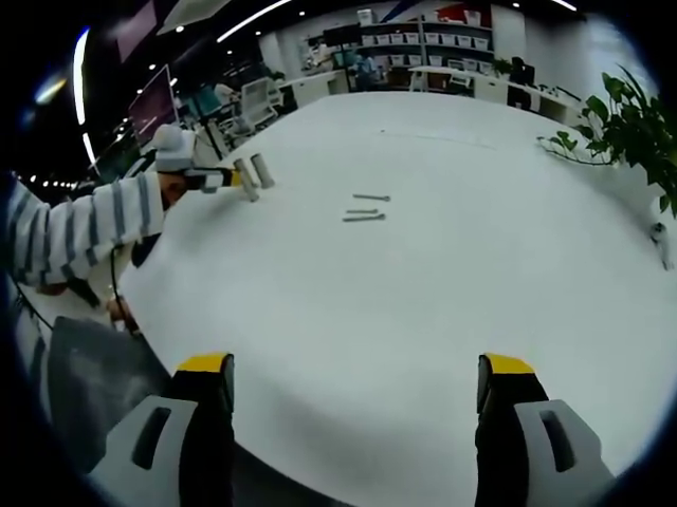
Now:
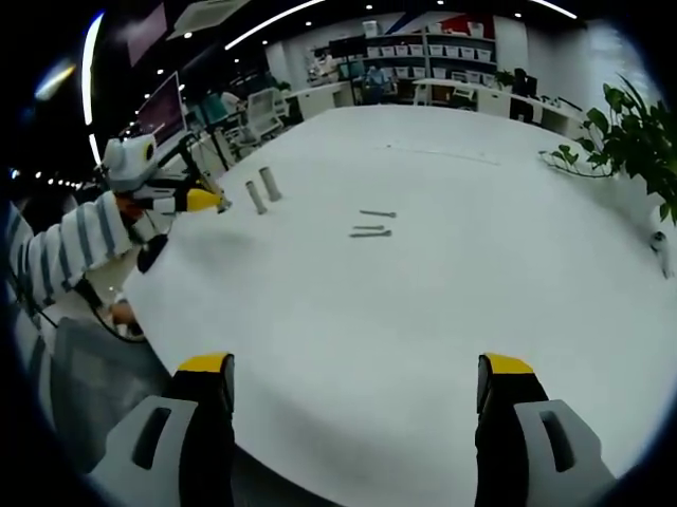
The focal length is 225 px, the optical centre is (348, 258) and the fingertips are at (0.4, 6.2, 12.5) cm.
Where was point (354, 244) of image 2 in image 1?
[348, 229]
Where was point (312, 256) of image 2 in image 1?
[305, 242]
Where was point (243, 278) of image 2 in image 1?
[237, 267]
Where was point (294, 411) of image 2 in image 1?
[294, 406]
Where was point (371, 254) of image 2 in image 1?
[364, 240]
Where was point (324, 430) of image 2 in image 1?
[323, 426]
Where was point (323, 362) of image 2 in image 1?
[319, 354]
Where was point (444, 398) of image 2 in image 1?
[443, 393]
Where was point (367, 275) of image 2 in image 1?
[361, 260]
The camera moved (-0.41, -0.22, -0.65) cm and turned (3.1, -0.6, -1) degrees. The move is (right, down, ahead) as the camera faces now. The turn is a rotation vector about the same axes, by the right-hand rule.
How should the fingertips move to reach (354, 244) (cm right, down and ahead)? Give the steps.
Match in image 1: (348, 229)
Lens distortion: small
Without the rotation = (348, 229) rotated by (-3.1, 0.6, 1) degrees = (351, 241)
Parallax in x = 351 - 354 = -3 px, too small to triangulate
Depth by eye ~ 27.8 cm
Right of the camera = (x - centre x) * depth / focal length = (354 - 348) * 27.8 / 225 = 0.7 cm
Down from the camera = (y - centre y) * depth / focal length = (244 - 258) * 27.8 / 225 = -1.7 cm
Offset = (right, down, depth) - fingertips = (0.7, -1.7, 27.8) - (0.4, 6.2, 12.5) = (0.3, -7.9, 15.3) cm
Is that point where the fingertips would close? no
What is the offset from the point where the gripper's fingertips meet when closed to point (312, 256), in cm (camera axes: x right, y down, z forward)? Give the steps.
Match in image 1: (305, 242)
Lens distortion: small
Without the rotation = (305, 242) rotated by (-3.1, 0.6, 1) degrees = (308, 253)
Parallax in x = 308 - 312 = -4 px, too small to triangulate
Depth by eye ~ 27.6 cm
Right of the camera = (x - centre x) * depth / focal length = (312 - 348) * 27.6 / 225 = -4.4 cm
Down from the camera = (y - centre y) * depth / focal length = (256 - 258) * 27.6 / 225 = -0.2 cm
Offset = (right, down, depth) - fingertips = (-4.4, -0.2, 27.6) - (0.4, 6.2, 12.5) = (-4.8, -6.4, 15.1) cm
Is that point where the fingertips would close? no
